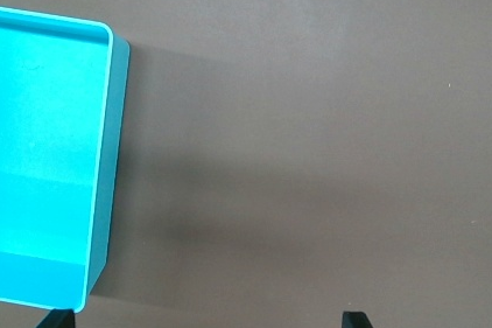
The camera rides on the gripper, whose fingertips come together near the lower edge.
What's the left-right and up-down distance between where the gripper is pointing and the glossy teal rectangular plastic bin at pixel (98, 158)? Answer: Slide 0.136m to the left and 0.028m up.
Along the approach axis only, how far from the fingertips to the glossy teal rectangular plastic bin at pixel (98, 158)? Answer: I'd say 0.308m.
